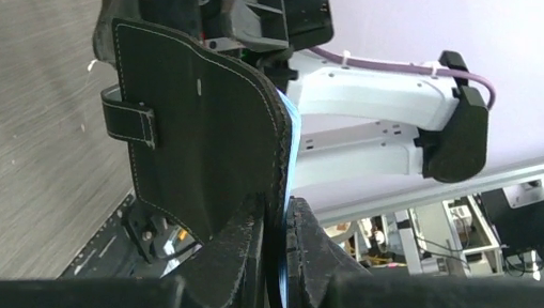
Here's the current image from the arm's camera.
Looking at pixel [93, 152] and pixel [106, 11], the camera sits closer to pixel [106, 11].
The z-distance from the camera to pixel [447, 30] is 78.0 centimeters.
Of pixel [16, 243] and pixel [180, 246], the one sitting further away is pixel [180, 246].
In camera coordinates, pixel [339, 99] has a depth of 46.2 centimeters.
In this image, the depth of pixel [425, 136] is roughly 51.3 centimeters.
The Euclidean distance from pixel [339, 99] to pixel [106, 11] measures 25.7 centimeters.
